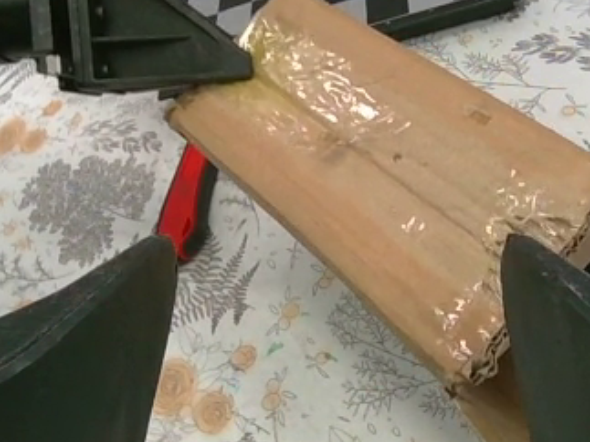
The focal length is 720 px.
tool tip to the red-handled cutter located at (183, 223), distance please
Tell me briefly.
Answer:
roughly 40.4cm
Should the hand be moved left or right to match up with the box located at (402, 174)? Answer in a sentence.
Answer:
It's right for the box.
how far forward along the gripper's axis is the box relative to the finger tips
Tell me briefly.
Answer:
Something like 10.5cm.
